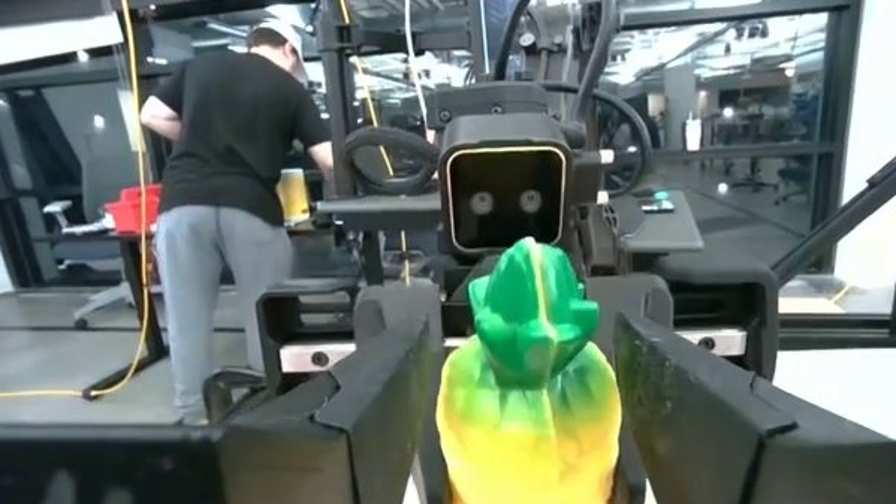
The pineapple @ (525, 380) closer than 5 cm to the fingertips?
Yes
